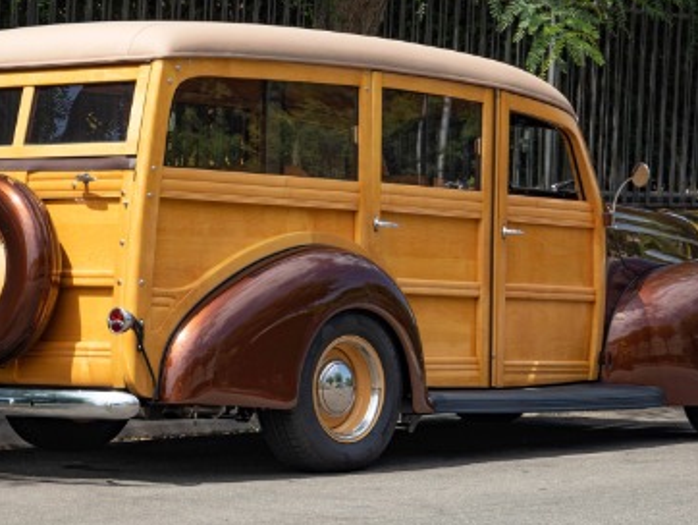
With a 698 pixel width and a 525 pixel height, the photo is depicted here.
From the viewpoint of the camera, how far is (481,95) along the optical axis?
1603 centimetres

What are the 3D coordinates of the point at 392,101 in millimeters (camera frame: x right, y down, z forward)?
(208, -772, 15246)

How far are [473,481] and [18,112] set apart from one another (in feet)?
8.84

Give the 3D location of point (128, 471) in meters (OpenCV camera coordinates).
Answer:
(-1.02, 0.96, 14.64)

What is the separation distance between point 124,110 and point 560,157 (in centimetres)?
371

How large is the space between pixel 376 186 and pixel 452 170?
0.75 meters

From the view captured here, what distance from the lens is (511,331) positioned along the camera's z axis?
16088 mm

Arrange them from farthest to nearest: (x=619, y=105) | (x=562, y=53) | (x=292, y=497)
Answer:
(x=619, y=105), (x=562, y=53), (x=292, y=497)

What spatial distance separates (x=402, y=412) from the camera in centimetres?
1505

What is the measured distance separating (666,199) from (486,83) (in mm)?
18124

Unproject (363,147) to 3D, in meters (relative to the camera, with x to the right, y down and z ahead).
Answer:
(0.07, -0.54, 15.01)

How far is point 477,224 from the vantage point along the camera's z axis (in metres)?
15.9

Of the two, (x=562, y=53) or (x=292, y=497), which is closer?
(x=292, y=497)

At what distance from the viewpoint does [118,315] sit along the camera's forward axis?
13.4 m

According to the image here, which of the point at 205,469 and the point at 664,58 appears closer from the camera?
the point at 205,469

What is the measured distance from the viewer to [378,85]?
15111mm

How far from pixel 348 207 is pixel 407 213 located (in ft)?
1.73

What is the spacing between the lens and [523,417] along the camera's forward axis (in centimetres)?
1975

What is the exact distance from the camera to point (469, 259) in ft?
51.8

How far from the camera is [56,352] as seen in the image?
45.8 ft

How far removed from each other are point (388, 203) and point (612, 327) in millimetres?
2234

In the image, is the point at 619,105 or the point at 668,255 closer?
the point at 668,255

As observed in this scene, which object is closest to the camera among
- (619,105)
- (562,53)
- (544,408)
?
(544,408)
